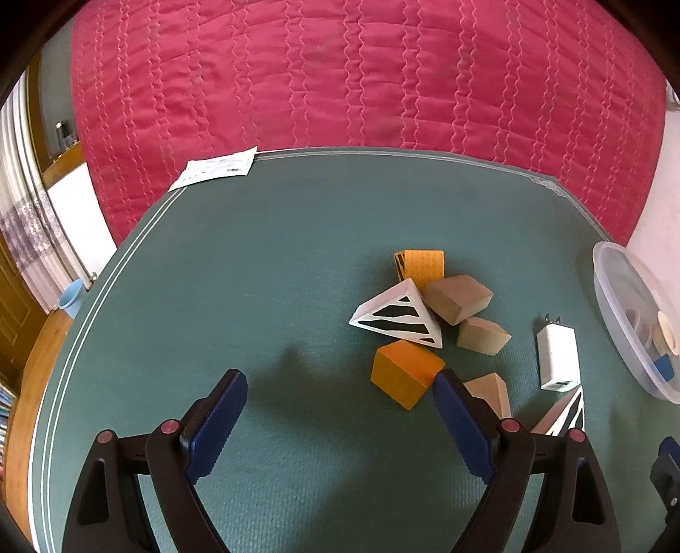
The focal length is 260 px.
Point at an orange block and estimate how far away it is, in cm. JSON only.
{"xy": [404, 367], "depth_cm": 12.6}
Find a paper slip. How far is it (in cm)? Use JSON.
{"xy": [237, 163], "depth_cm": 37.4}
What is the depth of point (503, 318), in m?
0.175
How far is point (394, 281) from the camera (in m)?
0.202
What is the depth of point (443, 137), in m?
0.403
